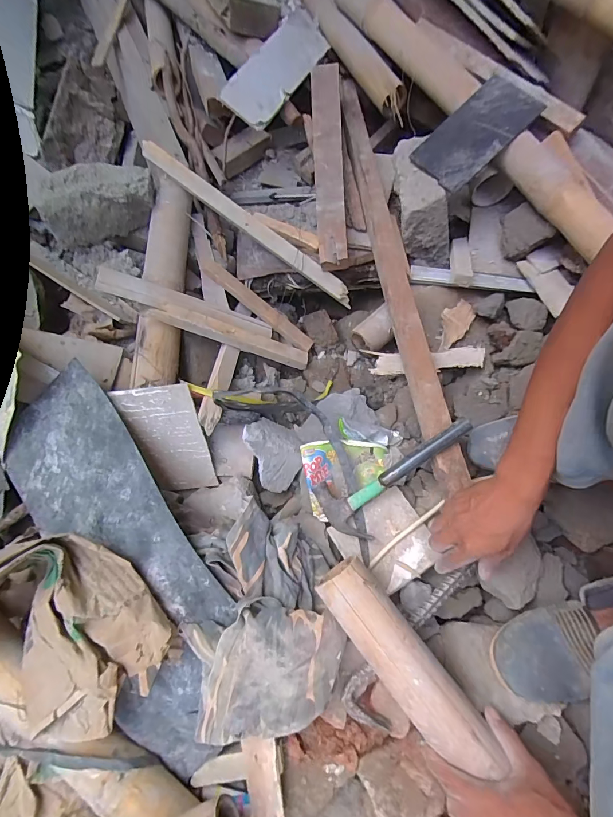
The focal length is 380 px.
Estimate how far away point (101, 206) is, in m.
0.655
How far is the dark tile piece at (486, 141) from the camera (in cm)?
61.7
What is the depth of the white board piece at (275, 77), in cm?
77.0
